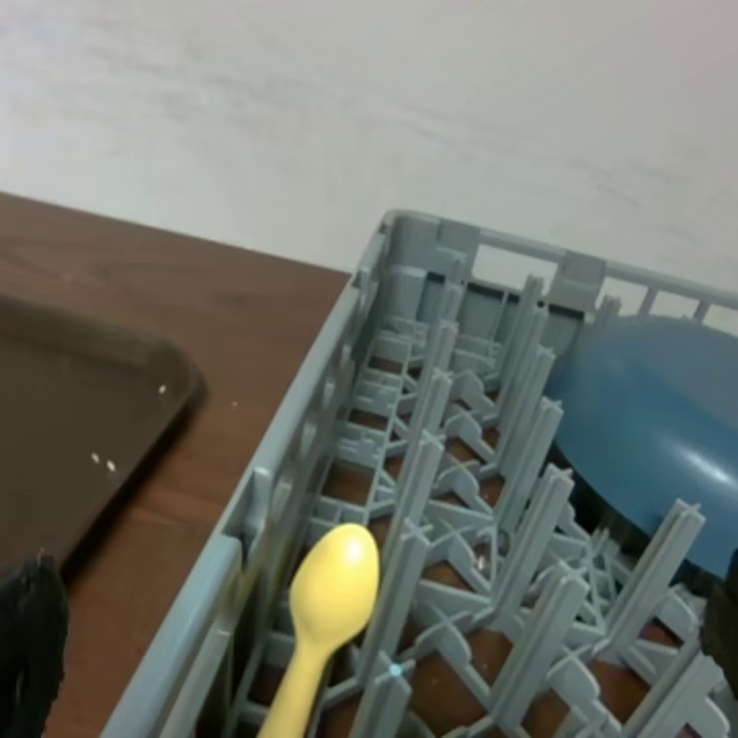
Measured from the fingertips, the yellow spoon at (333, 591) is 6.6 in away.
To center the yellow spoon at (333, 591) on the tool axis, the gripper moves 0.7 in to the left and 4.4 in down.
